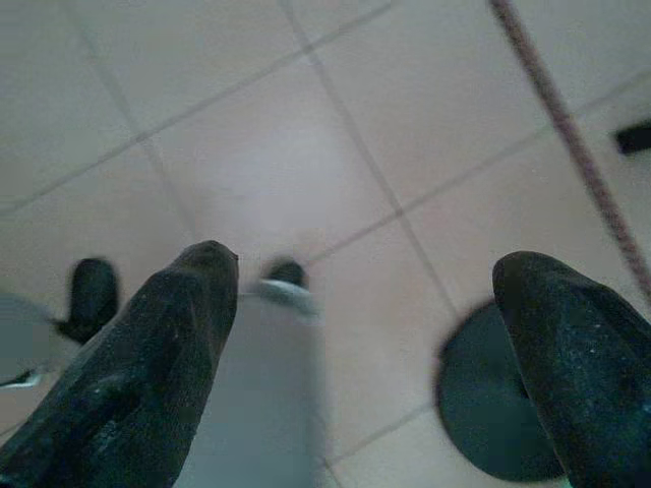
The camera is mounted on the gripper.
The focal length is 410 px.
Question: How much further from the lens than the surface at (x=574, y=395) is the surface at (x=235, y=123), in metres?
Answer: 0.571 m

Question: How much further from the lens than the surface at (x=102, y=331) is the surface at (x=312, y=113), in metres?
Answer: 0.583 m

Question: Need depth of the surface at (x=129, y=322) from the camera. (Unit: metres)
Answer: 0.064 m

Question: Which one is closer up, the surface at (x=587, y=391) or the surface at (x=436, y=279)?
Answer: the surface at (x=587, y=391)

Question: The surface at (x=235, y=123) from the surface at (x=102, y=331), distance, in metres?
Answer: 0.614 m

